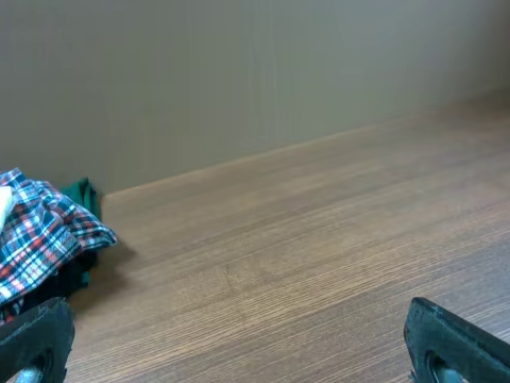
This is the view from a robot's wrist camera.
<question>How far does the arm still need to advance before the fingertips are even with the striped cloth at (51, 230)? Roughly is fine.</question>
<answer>22 cm ahead.</answer>
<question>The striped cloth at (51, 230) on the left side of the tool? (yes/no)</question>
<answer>yes</answer>
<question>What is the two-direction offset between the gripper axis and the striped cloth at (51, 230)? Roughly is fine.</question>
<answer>It's 19 cm to the left and 11 cm down.</answer>
